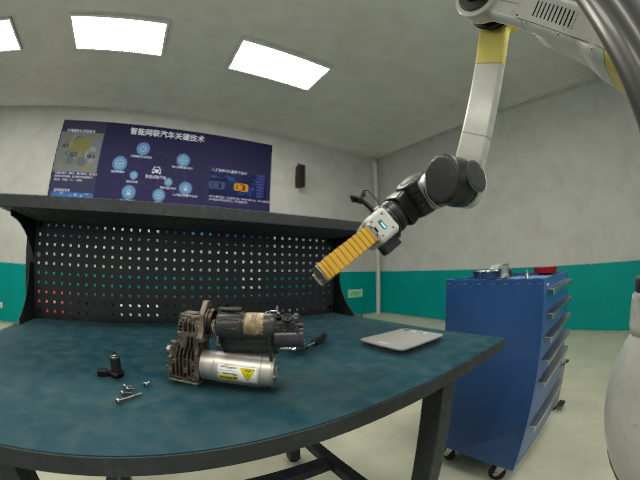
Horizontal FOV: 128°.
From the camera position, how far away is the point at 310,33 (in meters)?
2.63

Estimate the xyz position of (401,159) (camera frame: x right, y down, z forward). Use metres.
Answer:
(1.772, -1.750, 5.878)

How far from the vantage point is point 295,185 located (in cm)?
534.1

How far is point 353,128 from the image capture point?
5.04 m

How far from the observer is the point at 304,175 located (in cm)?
528.3

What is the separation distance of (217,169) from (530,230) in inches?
202.01

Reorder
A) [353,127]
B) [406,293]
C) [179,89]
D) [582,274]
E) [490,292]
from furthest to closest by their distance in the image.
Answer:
[406,293] > [353,127] > [179,89] > [582,274] > [490,292]

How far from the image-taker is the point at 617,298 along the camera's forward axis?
223.7cm

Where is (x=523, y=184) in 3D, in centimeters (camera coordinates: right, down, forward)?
(315.8, -86.1, 360.0)

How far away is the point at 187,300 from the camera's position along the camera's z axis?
1.07 metres

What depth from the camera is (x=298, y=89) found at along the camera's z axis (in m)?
3.78

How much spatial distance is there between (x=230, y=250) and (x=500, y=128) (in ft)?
15.62

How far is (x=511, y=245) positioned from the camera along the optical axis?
148.67 inches

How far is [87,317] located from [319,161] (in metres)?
5.32

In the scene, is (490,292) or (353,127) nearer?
(490,292)

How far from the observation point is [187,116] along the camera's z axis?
4.28 m

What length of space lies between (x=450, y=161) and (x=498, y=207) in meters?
4.50

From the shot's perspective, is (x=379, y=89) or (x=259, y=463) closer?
(x=259, y=463)

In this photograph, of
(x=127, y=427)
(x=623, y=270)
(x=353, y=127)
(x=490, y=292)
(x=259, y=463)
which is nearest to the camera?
(x=127, y=427)

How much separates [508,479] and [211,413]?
4.601 feet

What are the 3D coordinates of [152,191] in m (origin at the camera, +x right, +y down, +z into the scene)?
(-2.632, -0.762, 3.920)

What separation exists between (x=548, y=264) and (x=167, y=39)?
5.82m

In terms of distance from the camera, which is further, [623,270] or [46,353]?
[623,270]
